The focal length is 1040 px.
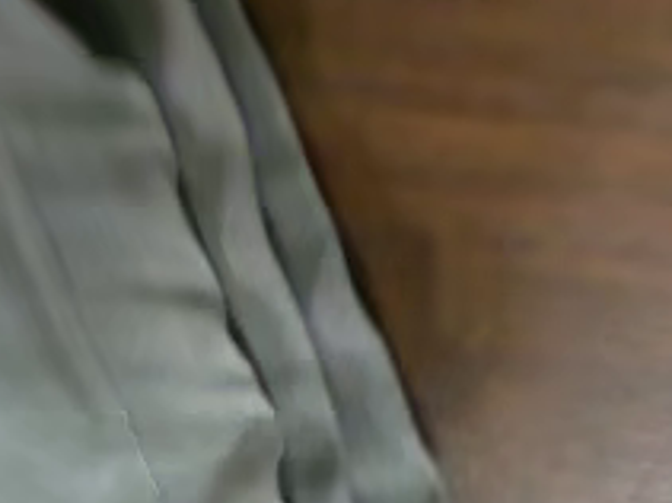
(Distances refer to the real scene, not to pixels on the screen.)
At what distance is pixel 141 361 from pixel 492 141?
4.9 cm

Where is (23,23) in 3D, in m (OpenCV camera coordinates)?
(-0.034, -0.025, 0.118)

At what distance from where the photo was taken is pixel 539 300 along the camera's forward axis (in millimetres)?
119

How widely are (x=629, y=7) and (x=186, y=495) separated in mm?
77

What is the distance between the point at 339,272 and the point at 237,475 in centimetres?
2.9

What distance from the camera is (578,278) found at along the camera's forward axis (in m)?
0.117

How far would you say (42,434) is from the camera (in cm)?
13.0

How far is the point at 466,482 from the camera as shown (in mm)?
124

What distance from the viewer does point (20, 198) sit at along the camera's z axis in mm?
123

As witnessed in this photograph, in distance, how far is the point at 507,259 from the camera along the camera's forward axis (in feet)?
0.387

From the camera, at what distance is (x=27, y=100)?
0.396 feet

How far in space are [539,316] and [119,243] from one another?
0.050m

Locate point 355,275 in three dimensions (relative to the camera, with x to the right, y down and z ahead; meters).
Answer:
(0.002, 0.003, 0.120)

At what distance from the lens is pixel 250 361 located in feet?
0.402

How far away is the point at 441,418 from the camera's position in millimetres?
123

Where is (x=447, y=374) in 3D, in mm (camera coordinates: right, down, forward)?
(13, 15, 122)

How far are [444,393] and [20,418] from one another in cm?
5.3
